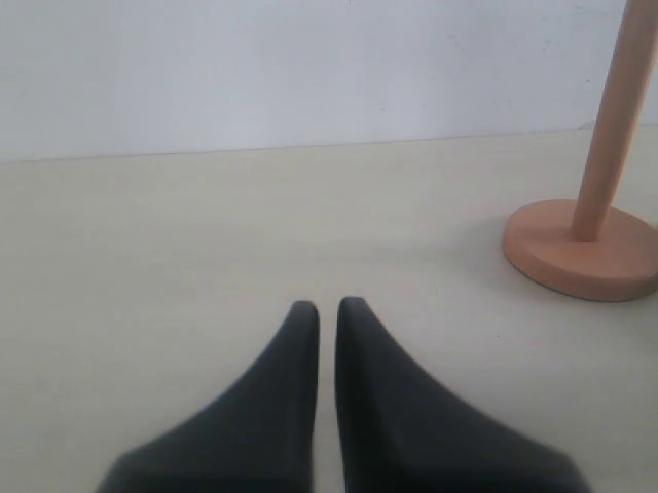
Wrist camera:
From the camera's point of view, how much farther is the surface at (250,310) than the surface at (296,353)?
A. 49.3cm B. 31.8cm
-> B. 31.8cm
Estimate the camera's range to the wooden holder at (581,252).
A. 65.1cm B. 41.9cm C. 101.0cm D. 156.7cm
-> B. 41.9cm
I want to know how far the surface at (587,257) is from the camera.
A. 41.3cm B. 69.8cm C. 24.5cm
-> A. 41.3cm
